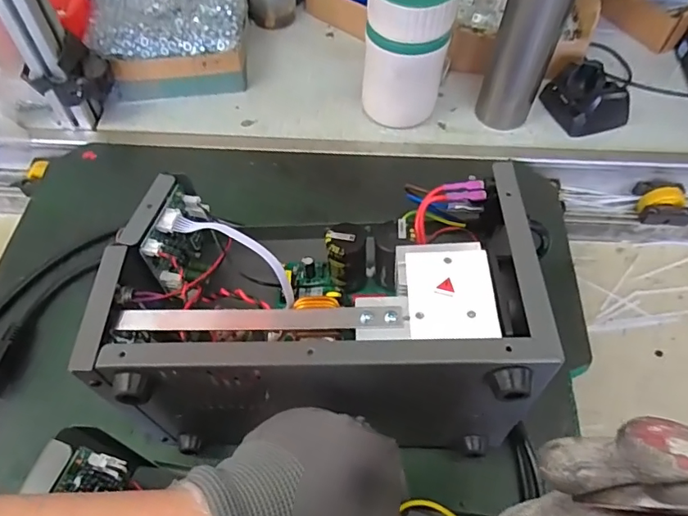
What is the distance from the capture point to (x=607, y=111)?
2.103 ft

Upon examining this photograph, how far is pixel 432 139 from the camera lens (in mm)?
631

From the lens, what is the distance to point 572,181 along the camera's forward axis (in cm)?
63.5

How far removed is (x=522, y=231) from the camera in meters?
0.32

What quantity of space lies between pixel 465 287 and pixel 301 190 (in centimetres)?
30.3

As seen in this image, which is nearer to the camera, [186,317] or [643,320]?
[186,317]

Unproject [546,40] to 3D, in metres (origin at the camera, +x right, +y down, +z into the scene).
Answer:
(0.217, -0.231, 0.566)

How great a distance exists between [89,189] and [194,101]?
0.628 feet

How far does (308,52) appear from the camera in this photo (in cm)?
73.6

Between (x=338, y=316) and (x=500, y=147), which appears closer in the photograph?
(x=338, y=316)

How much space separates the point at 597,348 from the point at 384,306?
0.37 metres

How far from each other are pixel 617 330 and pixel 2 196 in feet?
2.56

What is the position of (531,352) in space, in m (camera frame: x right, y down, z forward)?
(0.101, 0.052, 0.267)

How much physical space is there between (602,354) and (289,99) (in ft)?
1.62

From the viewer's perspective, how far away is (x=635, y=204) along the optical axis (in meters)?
0.63

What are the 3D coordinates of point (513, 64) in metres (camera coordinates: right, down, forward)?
(0.191, -0.217, 0.593)

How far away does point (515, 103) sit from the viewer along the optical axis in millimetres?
628

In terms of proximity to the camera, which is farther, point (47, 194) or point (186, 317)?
point (47, 194)

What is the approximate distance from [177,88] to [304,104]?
17.0cm

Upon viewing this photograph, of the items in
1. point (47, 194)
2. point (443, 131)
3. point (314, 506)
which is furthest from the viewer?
point (443, 131)

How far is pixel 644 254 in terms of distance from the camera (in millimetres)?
615

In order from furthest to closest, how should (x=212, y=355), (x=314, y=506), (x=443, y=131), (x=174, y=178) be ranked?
(x=443, y=131) → (x=174, y=178) → (x=212, y=355) → (x=314, y=506)

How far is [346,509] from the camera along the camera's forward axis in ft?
0.81
